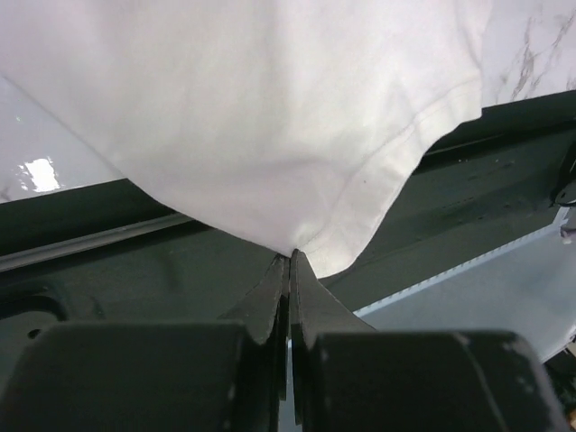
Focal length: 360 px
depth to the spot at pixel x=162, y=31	130 mm.
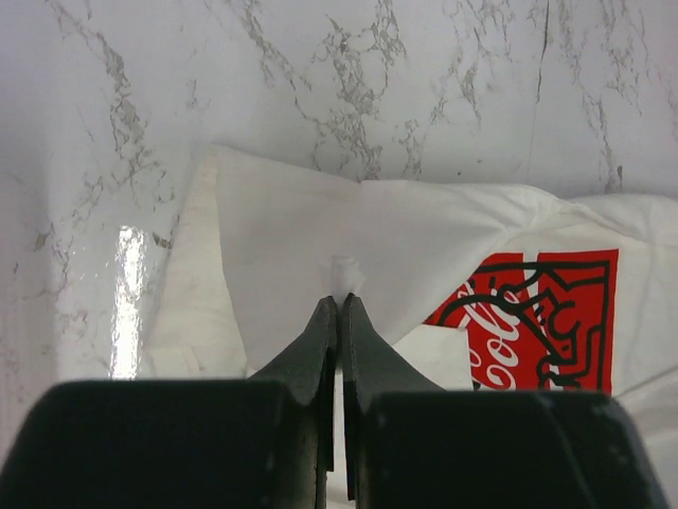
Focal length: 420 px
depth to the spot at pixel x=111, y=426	32 mm.
